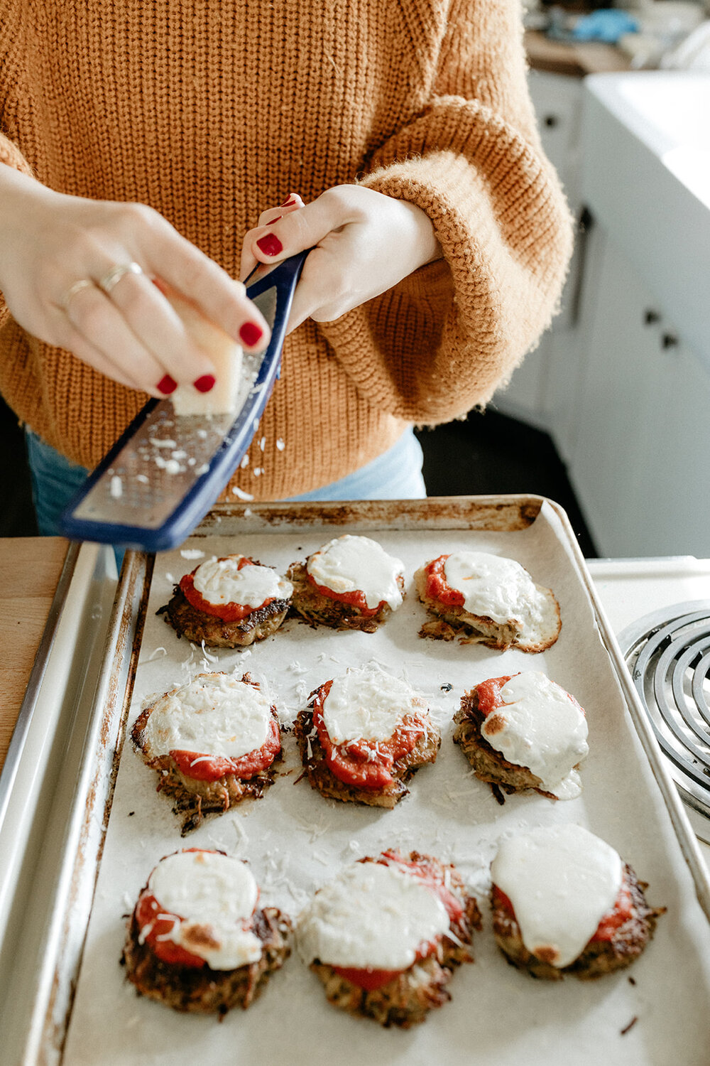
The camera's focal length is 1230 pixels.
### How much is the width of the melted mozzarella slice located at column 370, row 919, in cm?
7.8 cm

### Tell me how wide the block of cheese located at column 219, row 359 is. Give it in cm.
3.5 cm

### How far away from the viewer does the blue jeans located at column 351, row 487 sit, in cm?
96.3 cm

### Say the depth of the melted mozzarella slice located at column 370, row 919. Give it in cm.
64.6 cm

